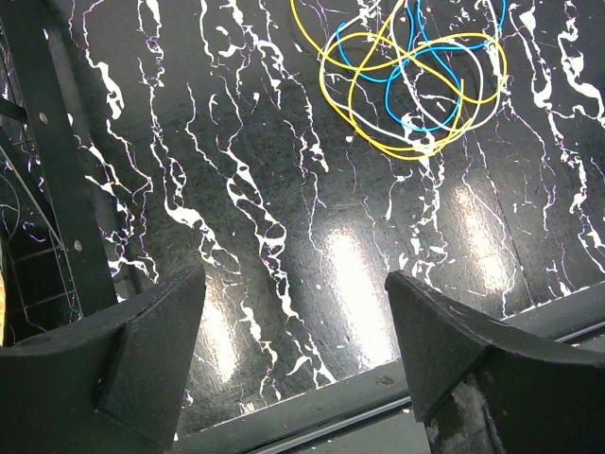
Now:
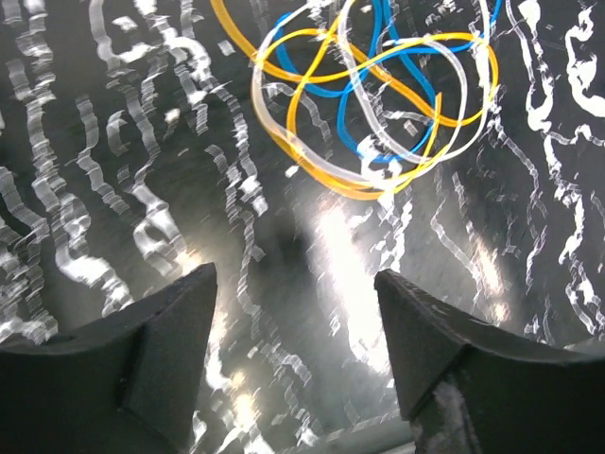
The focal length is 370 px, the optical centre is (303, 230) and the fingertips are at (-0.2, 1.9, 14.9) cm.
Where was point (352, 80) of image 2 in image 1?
[395, 70]
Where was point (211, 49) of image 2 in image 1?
[286, 48]
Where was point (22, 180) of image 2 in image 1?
[136, 146]
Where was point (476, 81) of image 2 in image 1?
[491, 70]
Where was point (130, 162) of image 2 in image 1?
[224, 131]
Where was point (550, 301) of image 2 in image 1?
[566, 244]
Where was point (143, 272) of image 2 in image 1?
[232, 216]
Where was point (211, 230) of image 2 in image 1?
[287, 183]
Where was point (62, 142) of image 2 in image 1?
[168, 118]
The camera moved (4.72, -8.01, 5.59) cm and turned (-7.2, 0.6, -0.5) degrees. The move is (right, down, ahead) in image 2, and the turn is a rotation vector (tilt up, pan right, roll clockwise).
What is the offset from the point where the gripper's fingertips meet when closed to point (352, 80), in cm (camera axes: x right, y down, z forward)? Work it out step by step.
Match in image 1: (395, 70)
Lens distortion: small
Without the rotation = (395, 70) rotated by (7.2, -0.6, 0.5) degrees = (398, 13)
Parallax in y = 13 - 80 = -67 px
Pixels from centre = 13 - 230 = -217 px
Depth = (focal length * move down - pixels from centre * move ahead) / parallax = (370 * (-8.01) - (-217) * 5.59) / (-67) = (-2963.7 - (-1213.03)) / (-67) = -1750.67 / (-67) = 26.1 cm
Right of the camera = (x - centre x) * depth / focal length = (352 - 303) * 26.1 / 370 = 3.5 cm
Down from the camera = (y - centre y) * depth / focal length = (80 - 230) * 26.1 / 370 = -10.6 cm
Offset = (right, down, depth) - fingertips = (3.5, -10.6, 26.1) - (-0.2, 1.9, 14.9) = (3.7, -12.5, 11.2) cm
Between the fingers? no
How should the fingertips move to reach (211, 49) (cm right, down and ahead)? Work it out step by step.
Match in image 1: (286, 48)
Lens distortion: small
Without the rotation = (286, 48) rotated by (7.2, -0.6, 0.5) degrees = (283, -14)
Parallax in x = 283 - 211 = 72 px
Pixels from centre = 283 - 303 = -20 px
Depth = (focal length * move right - pixels from centre * move ahead) / parallax = (370 * 4.72 - (-20) * 5.59) / 72 = (1746.4 - (-111.8)) / 72 = 1858.2 / 72 = 25.8 cm
Right of the camera = (x - centre x) * depth / focal length = (211 - 303) * 25.8 / 370 = -6.4 cm
Down from the camera = (y - centre y) * depth / focal length = (49 - 230) * 25.8 / 370 = -12.6 cm
Offset = (right, down, depth) - fingertips = (-6.4, -12.6, 25.8) - (-0.2, 1.9, 14.9) = (-6.2, -14.5, 10.9) cm
Between the fingers? no
